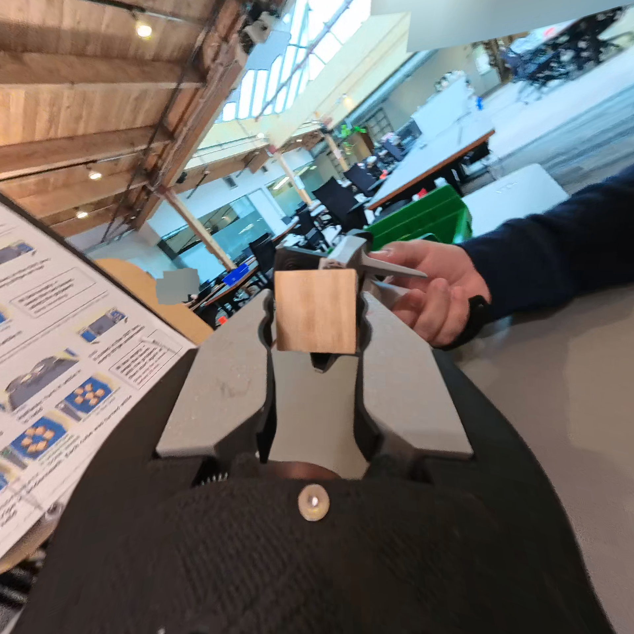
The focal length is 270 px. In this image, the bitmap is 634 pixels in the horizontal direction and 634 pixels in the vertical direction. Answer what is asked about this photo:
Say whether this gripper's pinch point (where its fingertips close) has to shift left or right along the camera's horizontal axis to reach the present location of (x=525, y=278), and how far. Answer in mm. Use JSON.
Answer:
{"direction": "right", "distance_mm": 198}

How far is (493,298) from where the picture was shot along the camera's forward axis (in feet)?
0.84

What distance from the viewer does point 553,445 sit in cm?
17.8

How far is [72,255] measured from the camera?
39.2 centimetres

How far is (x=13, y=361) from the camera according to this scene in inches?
12.24

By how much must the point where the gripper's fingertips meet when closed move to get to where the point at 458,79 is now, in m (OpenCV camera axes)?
(1.455, -2.429, 2.582)

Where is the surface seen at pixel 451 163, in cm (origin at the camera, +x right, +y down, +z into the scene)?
(76.1, -86.6, 150.5)

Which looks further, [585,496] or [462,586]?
[585,496]

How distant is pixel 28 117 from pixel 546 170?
5317mm

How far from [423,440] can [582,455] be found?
0.18 m

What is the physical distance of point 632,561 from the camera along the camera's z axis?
0.13 metres

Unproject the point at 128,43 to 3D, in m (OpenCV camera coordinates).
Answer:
(-2.138, -3.104, 3.014)

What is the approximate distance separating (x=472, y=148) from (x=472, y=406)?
1.78 meters

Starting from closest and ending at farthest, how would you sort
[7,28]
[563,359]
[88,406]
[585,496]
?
1. [585,496]
2. [563,359]
3. [88,406]
4. [7,28]

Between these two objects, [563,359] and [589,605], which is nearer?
[589,605]

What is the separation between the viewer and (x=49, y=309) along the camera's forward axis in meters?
0.35

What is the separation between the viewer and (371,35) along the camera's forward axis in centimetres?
499.8

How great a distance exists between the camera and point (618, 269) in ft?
0.75

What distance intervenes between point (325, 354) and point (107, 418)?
335 mm

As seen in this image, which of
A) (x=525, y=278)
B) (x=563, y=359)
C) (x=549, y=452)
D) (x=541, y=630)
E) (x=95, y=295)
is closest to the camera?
(x=541, y=630)

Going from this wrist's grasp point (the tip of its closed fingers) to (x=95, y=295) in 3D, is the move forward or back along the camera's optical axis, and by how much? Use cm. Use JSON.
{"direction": "forward", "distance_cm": 23.0}

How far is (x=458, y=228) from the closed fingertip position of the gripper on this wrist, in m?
0.37

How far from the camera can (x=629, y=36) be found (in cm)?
403.8

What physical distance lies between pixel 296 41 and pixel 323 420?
684.7cm

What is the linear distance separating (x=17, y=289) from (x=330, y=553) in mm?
492

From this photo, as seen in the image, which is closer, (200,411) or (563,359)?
(200,411)

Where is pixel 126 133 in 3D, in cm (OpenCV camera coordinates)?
(-299.9, -289.0, 418.3)
